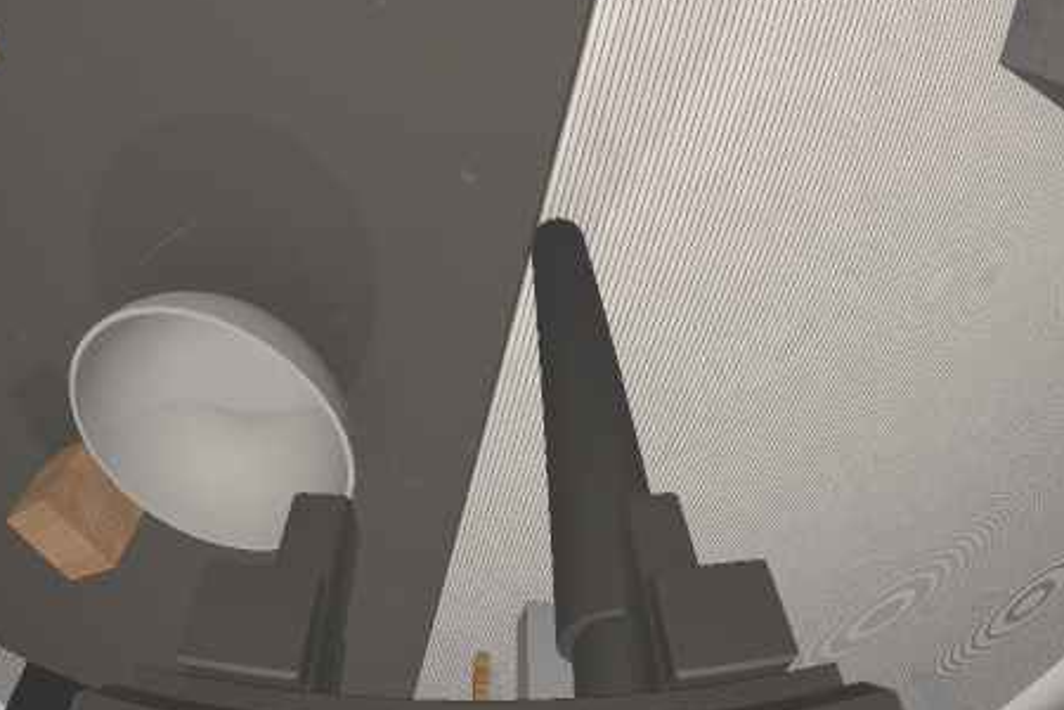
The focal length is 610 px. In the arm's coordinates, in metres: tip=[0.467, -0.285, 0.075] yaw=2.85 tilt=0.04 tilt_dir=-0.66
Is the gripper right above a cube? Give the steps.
Cube: at (76, 514)
Where the gripper would land: (497, 250)
Offset right in the picture ~ -0.248 m
Offset up in the picture ~ -0.140 m
Picture right, in the arm's axes = (cos(yaw), sin(yaw)) = (cos(2.85), sin(2.85)) = (-0.958, 0.287)
Picture up, in the arm's axes = (-sin(yaw), cos(yaw)) = (-0.287, -0.958)
Move = offset right * picture right + offset up * picture up = -0.248 * (-0.958, 0.287) + (-0.140) * (-0.287, -0.958) = (0.278, 0.063) m
Target = tip + move = (0.467, -0.285) + (0.278, 0.063) = (0.745, -0.222) m
Length of the move = sqrt(0.278**2 + 0.063**2) = 0.285 m
Lined up (within 0.02 m)? 0.285 >= 0.02, so no
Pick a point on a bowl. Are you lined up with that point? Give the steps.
Bowl: at (211, 415)
Where the gripper would land: (497, 250)
Offset right in the picture ~ -0.155 m
Offset up in the picture ~ -0.093 m
Picture right, in the arm's axes = (cos(yaw), sin(yaw)) = (cos(2.85), sin(2.85)) = (-0.958, 0.287)
Picture up, in the arm's axes = (-sin(yaw), cos(yaw)) = (-0.287, -0.958)
Move = offset right * picture right + offset up * picture up = -0.155 * (-0.958, 0.287) + (-0.093) * (-0.287, -0.958) = (0.175, 0.045) m
Target = tip + move = (0.467, -0.285) + (0.175, 0.045) = (0.642, -0.240) m
Length of the move = sqrt(0.175**2 + 0.045**2) = 0.181 m
Lined up (within 0.02 m)? 0.181 >= 0.02, so no
